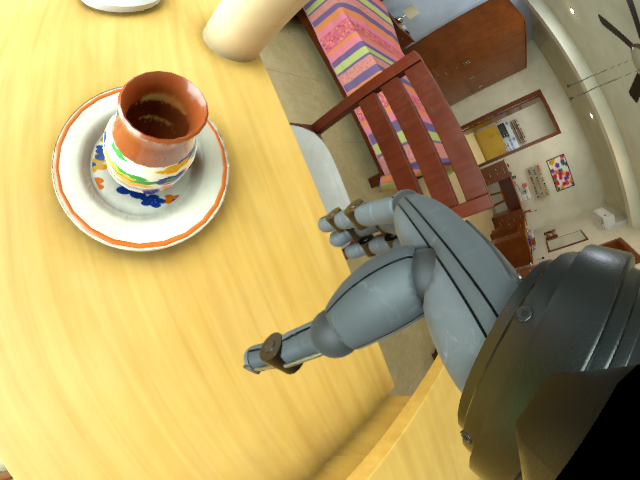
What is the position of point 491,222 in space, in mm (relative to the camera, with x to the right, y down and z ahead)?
(3761, -384, 5240)

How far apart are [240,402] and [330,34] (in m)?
2.389

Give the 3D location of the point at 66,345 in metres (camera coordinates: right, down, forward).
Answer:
(-0.192, 0.080, 0.135)

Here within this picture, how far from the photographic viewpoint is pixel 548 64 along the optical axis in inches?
147.61

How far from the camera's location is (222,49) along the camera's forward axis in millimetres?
309

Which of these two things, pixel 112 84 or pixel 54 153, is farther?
pixel 112 84

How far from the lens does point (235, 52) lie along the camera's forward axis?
31.7 cm

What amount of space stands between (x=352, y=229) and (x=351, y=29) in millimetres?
2179

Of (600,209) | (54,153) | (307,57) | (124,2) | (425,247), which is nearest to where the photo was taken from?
(425,247)

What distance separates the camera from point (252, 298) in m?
0.263

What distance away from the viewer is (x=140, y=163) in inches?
6.37

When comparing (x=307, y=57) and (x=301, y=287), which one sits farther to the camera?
(x=307, y=57)

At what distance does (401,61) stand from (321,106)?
1379mm

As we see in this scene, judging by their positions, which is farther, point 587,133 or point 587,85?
point 587,133

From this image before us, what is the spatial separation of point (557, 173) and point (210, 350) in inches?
276.35

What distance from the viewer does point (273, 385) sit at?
0.811ft

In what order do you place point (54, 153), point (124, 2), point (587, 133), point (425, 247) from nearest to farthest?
point (425, 247), point (54, 153), point (124, 2), point (587, 133)

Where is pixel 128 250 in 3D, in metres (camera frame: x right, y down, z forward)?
(-0.161, 0.009, 0.193)

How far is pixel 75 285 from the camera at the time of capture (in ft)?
0.503

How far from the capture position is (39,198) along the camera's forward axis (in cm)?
14.2

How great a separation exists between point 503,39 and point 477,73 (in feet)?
3.932

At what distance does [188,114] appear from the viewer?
185 millimetres

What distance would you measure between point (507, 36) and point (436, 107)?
14.444 ft
